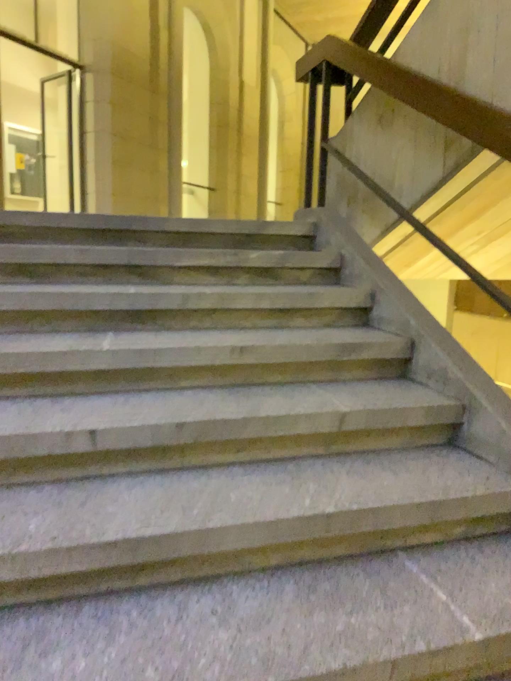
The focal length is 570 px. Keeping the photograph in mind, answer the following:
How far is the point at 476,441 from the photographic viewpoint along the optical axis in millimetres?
1811

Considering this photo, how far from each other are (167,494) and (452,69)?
1.91m

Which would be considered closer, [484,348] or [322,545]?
[322,545]

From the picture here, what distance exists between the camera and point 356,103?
3172 millimetres

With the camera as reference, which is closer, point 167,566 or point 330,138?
point 167,566

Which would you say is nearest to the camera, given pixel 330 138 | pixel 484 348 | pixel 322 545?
pixel 322 545

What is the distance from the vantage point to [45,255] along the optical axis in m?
2.35

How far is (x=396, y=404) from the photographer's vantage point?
184 centimetres

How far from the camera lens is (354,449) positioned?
1824 mm

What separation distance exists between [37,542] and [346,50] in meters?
2.61

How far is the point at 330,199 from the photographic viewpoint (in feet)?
11.0

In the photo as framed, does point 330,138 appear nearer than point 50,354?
No

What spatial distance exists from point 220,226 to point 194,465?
180cm

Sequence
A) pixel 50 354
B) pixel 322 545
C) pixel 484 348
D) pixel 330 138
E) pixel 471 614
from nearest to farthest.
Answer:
pixel 471 614
pixel 322 545
pixel 50 354
pixel 484 348
pixel 330 138

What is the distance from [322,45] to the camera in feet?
10.1

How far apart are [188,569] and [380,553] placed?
51 cm

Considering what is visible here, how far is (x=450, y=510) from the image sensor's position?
154 cm

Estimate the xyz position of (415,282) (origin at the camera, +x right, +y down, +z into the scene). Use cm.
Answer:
(73, -23, 258)

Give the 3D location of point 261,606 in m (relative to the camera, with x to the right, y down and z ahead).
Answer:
(0.01, 0.61, 1.27)

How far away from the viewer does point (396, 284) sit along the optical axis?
2410mm

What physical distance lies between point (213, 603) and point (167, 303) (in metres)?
1.18

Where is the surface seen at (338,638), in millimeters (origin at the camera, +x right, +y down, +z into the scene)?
(173, 634, 1184)

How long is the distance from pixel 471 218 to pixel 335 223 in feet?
2.46
